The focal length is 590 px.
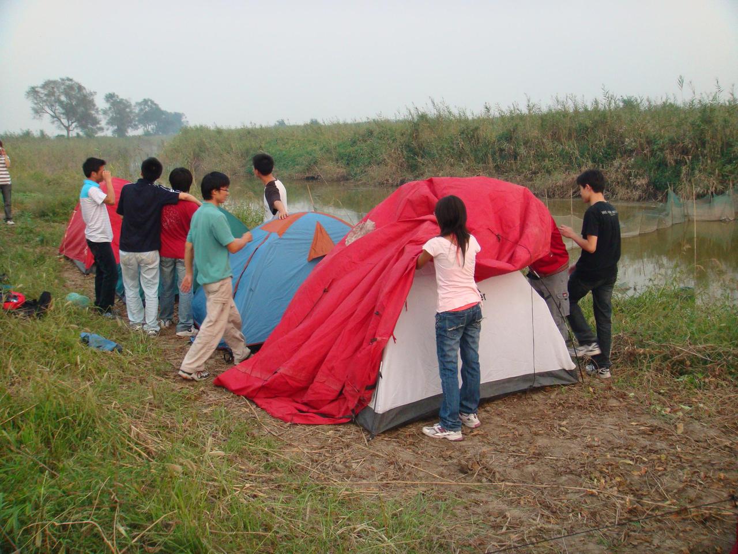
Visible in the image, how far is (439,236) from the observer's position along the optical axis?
384 cm

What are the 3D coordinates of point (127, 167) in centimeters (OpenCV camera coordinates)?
(-617, -279, 1494)

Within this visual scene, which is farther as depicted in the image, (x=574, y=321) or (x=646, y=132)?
(x=646, y=132)

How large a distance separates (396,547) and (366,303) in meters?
1.83

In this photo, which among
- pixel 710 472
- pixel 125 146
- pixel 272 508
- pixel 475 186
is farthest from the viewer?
pixel 125 146

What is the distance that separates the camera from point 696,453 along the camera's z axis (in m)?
3.71

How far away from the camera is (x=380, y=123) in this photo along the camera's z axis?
920 inches

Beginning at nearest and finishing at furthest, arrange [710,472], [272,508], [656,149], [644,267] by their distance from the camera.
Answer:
[272,508] → [710,472] → [644,267] → [656,149]

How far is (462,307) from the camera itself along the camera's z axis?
12.4 ft

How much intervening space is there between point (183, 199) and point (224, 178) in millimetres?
1257

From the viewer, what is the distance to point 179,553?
2.50 meters

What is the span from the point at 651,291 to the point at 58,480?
5939 mm

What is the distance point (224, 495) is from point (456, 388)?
164 centimetres

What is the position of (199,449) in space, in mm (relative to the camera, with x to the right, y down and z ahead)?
(-990, 1003, 3416)

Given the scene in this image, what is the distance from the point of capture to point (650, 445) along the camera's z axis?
12.5ft

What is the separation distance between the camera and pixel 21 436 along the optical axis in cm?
308

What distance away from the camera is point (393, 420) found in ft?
13.3

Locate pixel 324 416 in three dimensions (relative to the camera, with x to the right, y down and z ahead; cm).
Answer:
(-32, 100, 421)

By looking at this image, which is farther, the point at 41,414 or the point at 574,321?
the point at 574,321

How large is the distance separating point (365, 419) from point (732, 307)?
4.03 metres

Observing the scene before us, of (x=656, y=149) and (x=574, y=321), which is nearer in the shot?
(x=574, y=321)

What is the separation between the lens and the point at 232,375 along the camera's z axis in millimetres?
4625

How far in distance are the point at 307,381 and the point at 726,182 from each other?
40.9ft
